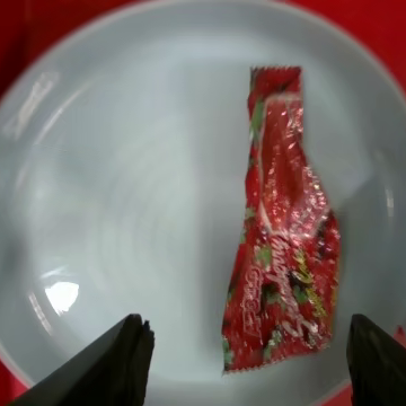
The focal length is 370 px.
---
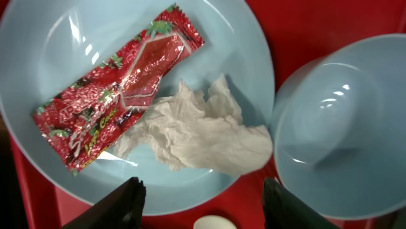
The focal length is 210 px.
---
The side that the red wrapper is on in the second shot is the left.
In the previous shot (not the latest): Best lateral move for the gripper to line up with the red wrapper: right.
